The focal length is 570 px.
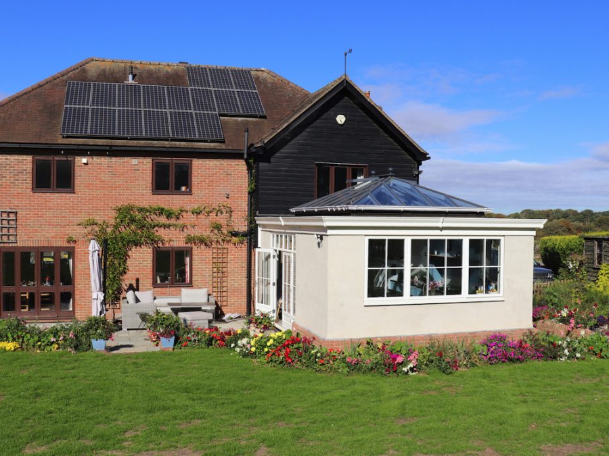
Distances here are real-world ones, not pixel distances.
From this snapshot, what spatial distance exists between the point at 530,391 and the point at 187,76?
54.2 ft

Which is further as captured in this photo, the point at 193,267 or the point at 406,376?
the point at 193,267

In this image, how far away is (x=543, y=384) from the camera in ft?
37.7

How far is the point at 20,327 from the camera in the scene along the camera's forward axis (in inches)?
540

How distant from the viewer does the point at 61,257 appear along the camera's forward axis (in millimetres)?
17567

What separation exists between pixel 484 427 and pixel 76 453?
237 inches

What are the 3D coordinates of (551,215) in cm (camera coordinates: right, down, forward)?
(3134, -155, 7244)

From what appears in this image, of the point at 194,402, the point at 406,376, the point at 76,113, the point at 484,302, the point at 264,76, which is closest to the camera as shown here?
the point at 194,402

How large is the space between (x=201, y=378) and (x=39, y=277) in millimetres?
8748

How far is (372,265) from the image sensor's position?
43.0 feet

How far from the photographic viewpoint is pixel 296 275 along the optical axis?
14733mm

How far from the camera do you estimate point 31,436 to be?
318 inches

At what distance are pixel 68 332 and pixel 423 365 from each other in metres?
8.38

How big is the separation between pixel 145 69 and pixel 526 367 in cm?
1685

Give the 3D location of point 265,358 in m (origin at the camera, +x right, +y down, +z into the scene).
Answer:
(-0.88, 2.94, 12.77)

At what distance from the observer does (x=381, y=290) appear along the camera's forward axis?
13163mm

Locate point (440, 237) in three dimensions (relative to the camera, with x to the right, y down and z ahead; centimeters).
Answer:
(327, 23, 1371)

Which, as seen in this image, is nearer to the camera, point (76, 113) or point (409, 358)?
point (409, 358)

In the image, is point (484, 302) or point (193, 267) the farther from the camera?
point (193, 267)

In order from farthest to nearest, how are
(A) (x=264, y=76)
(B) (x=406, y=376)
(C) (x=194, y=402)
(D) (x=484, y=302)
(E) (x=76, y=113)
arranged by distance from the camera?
(A) (x=264, y=76)
(E) (x=76, y=113)
(D) (x=484, y=302)
(B) (x=406, y=376)
(C) (x=194, y=402)

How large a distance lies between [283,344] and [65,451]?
5.90 m

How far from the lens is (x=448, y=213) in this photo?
15352 millimetres

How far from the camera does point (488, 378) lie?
39.0ft
